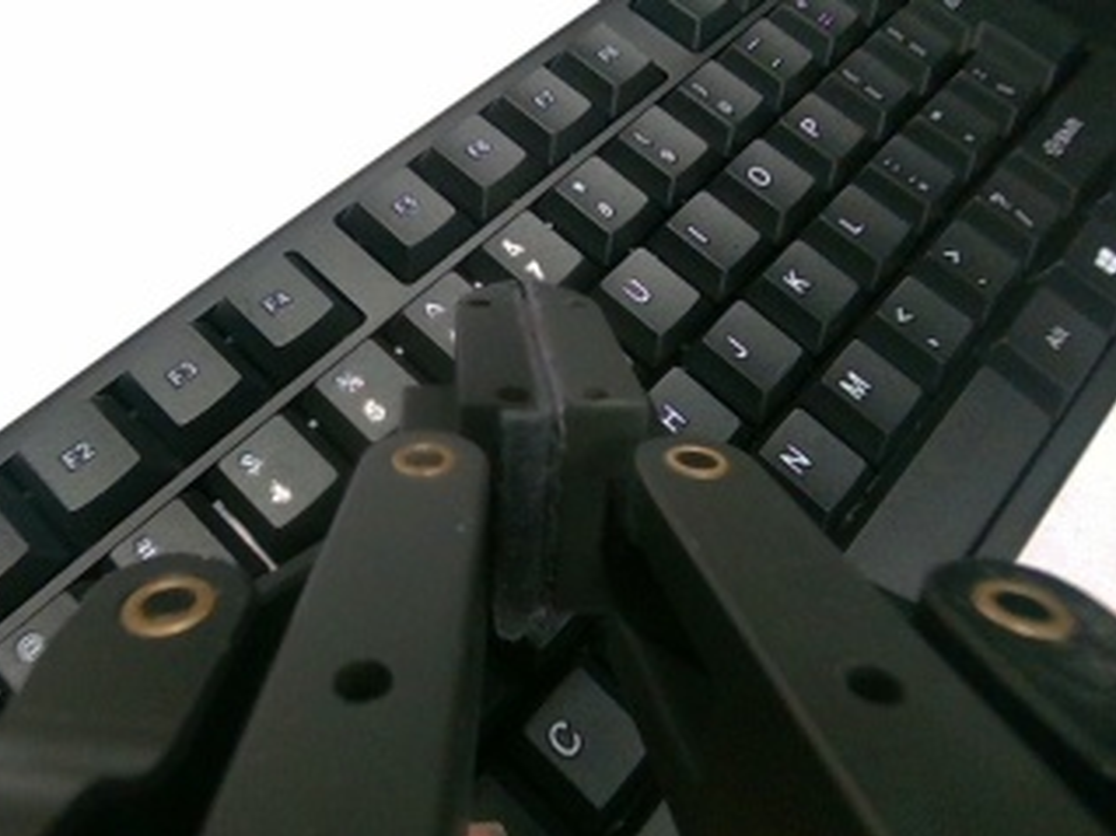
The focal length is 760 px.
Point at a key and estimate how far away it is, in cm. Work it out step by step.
Position in the image: (407, 222)
Opposite edges: (370, 190), (439, 259)
Size in pixels = sqrt((439 - 370)**2 + (259 - 190)**2) = 98 px
Physical size ~ 1.7 cm
Depth = focal length * physical size / size in pixels = 760 * 1.7 / 98 = 13.2 cm
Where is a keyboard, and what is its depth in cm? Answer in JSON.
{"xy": [858, 197], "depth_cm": 14.3}
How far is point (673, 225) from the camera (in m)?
0.136
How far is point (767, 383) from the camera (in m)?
0.124
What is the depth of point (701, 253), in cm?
13.4
